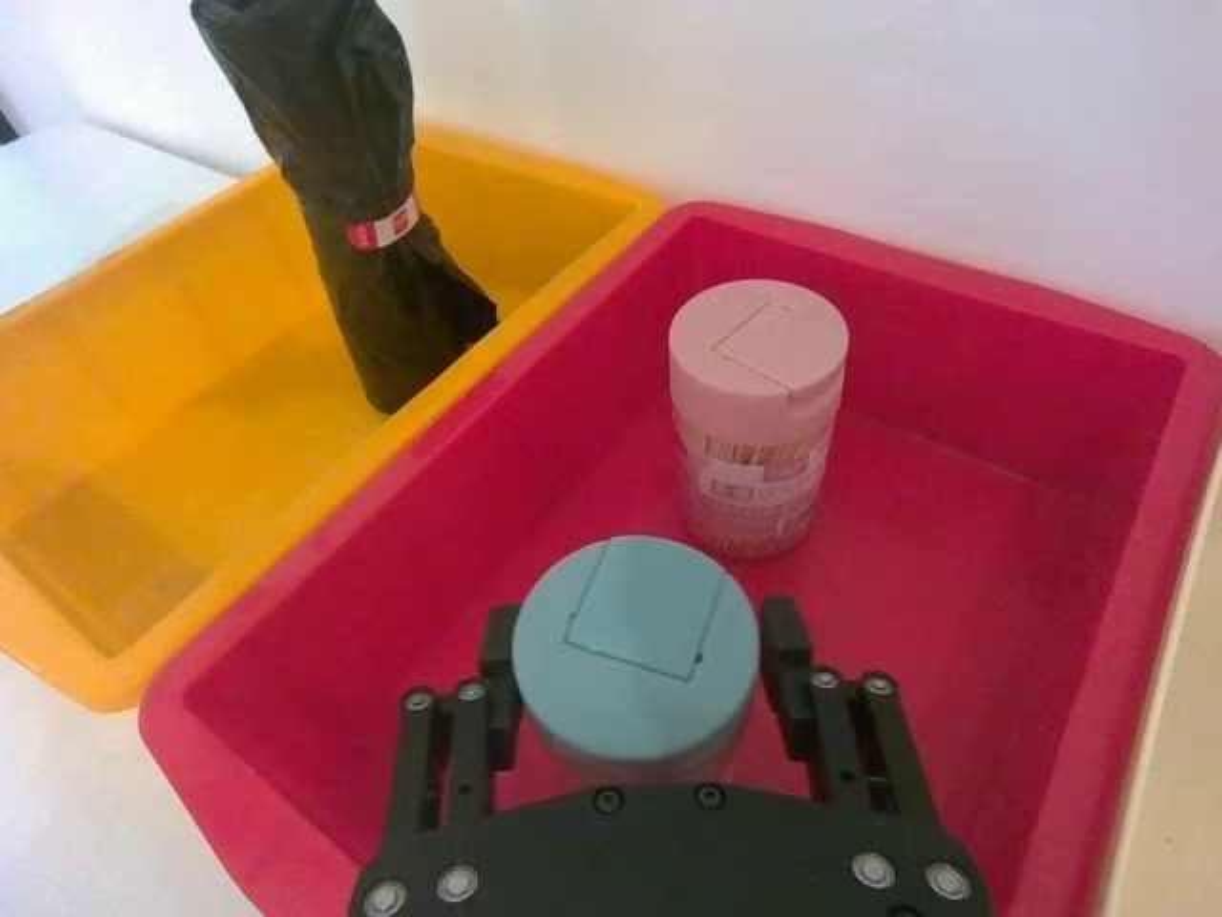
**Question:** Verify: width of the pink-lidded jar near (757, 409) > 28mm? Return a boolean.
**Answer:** true

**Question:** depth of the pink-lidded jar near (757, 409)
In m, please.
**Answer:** I'd estimate 0.198m.

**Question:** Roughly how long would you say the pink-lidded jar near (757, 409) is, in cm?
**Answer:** I'd say 8.8cm.

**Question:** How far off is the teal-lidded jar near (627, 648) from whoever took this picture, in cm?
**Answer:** It's roughly 15.0cm from the lens.

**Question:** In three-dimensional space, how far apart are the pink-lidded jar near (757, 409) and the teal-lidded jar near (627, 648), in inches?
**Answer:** It comes to 3.1in.

